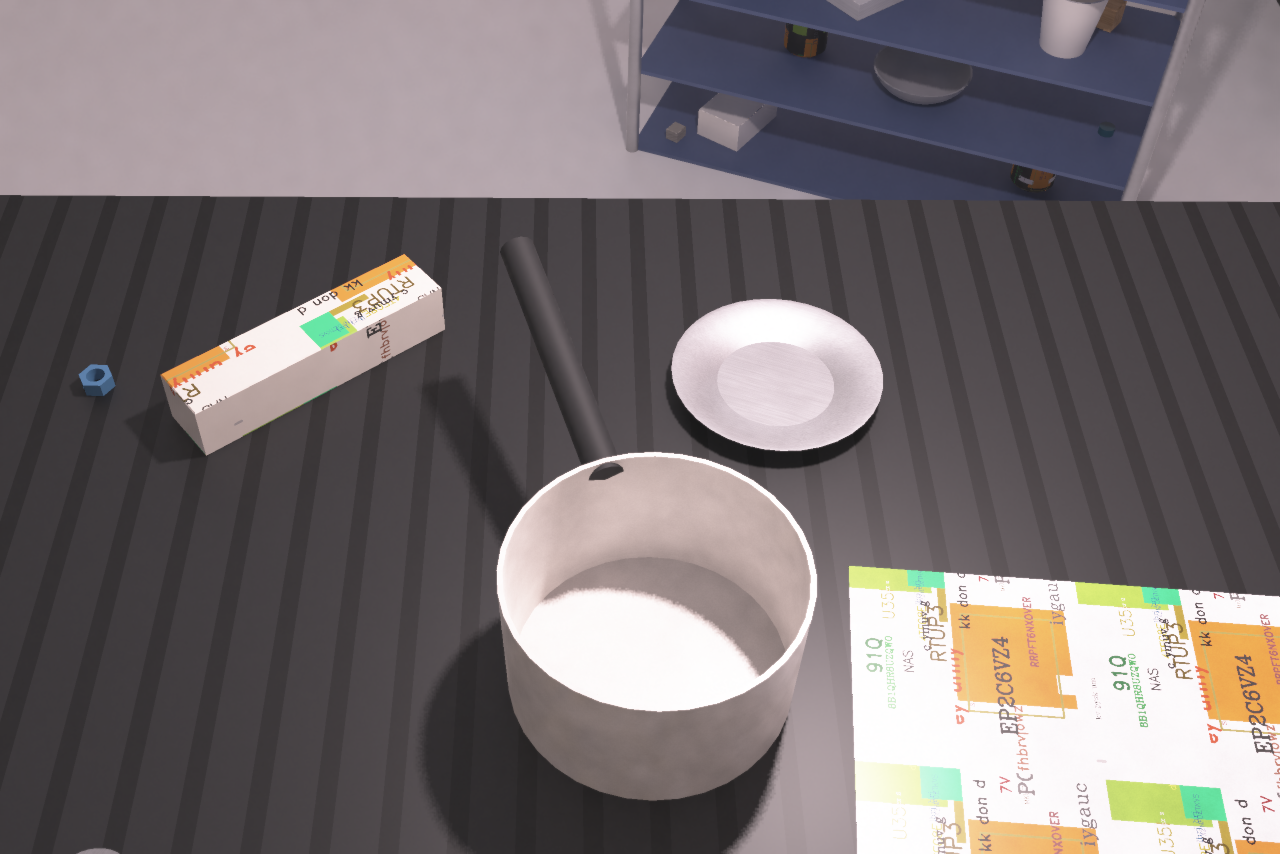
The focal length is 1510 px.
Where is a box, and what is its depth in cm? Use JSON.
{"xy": [303, 353], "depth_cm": 98.0}
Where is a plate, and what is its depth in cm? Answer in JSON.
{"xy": [777, 374], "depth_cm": 103.1}
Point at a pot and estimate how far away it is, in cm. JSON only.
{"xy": [645, 599], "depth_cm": 90.1}
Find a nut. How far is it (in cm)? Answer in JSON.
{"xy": [95, 375], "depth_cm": 101.1}
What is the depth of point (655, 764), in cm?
78.6
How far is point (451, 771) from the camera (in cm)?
82.5
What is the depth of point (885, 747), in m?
0.843
